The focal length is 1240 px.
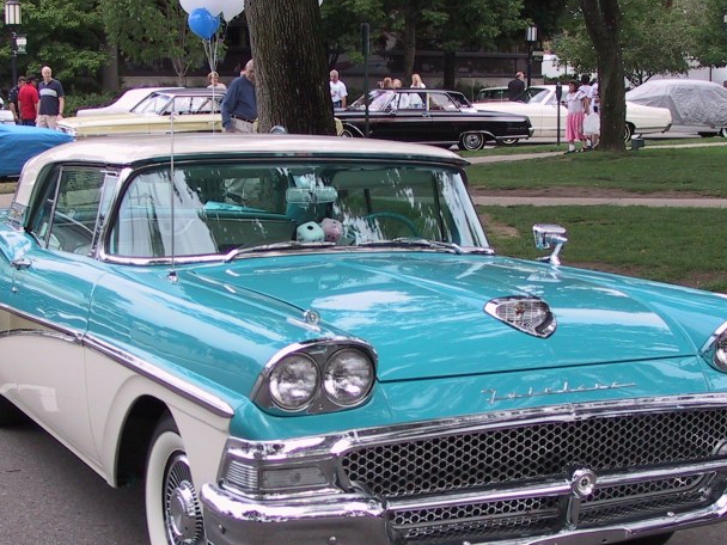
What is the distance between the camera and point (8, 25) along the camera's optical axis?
1192 inches

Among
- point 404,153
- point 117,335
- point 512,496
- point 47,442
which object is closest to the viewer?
point 512,496

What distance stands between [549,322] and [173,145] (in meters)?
1.82

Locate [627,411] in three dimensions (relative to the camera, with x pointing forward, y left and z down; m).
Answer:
(3.66, -0.78, 0.41)

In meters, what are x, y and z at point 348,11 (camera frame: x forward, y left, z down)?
(41.04, 0.49, -8.56)

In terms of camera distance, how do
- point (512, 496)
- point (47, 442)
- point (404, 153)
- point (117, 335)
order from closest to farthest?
point (512, 496)
point (117, 335)
point (404, 153)
point (47, 442)

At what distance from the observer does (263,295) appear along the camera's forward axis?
13.1 feet

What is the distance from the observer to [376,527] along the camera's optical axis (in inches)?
131

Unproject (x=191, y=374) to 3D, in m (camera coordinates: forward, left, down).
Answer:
(3.70, 0.51, 0.31)

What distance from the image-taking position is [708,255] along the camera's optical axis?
33.8ft

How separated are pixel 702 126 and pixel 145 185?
32407 millimetres

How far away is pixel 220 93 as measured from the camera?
2310cm

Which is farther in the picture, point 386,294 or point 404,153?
point 404,153

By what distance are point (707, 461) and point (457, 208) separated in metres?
1.75

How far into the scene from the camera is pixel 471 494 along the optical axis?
3.48 m

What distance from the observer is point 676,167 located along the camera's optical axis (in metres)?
18.6

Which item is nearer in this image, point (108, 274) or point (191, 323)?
point (191, 323)

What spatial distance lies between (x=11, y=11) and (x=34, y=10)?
14119 mm

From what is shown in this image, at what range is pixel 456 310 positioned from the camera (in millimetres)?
3842

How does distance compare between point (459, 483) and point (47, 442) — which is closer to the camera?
point (459, 483)

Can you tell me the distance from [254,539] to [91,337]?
1.40 metres

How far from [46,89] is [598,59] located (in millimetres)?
10157

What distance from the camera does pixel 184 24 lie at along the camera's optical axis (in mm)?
39316
